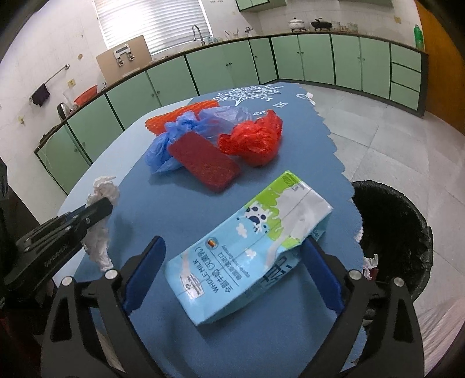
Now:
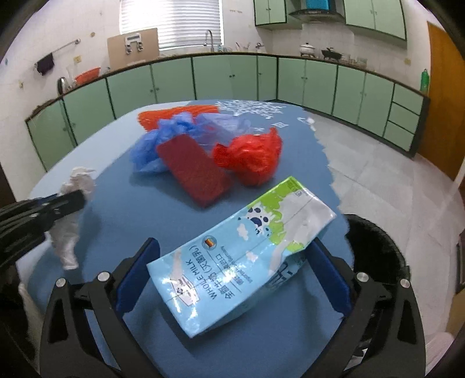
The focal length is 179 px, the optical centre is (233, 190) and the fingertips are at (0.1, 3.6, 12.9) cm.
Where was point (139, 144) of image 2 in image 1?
[151, 148]
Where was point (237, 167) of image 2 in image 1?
[241, 152]
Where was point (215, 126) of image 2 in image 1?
[216, 119]
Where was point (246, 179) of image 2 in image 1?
[251, 161]
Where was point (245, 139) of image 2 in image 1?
[244, 126]
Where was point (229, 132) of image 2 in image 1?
[230, 122]
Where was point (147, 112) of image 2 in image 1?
[153, 118]
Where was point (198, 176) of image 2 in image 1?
[209, 166]
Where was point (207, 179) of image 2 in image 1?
[217, 168]
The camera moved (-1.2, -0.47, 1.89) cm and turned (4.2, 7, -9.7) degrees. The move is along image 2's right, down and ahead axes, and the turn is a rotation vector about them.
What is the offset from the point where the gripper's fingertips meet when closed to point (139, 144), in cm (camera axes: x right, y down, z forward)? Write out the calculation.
In image 1: (151, 148)
Lens distortion: too large to triangulate
Estimated depth ≈ 19.3 cm
Right of the camera ≈ -11.6 cm
Down from the camera ≈ -5.7 cm
From the fingertips = (right, down, depth) − fingertips = (-11.6, -5.7, 19.3) − (0.1, 3.6, 12.9) = (-11.7, -9.3, 6.4) cm
Is that point where the fingertips would close? no
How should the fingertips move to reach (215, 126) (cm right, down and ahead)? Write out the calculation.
In image 1: (216, 119)
Lens distortion: small
With the camera's turn undone = (216, 119) rotated by (-4.2, -7, 9.7) degrees = (206, 129)
Shift in x = 206 − 215 = -9 px, too small to triangulate
Estimated depth ≈ 19.2 cm
Right of the camera ≈ -2.1 cm
Down from the camera ≈ -7.3 cm
From the fingertips = (right, down, depth) − fingertips = (-2.1, -7.3, 19.2) − (0.1, 3.6, 12.9) = (-2.2, -10.9, 6.3) cm
Is that point where the fingertips would close? no
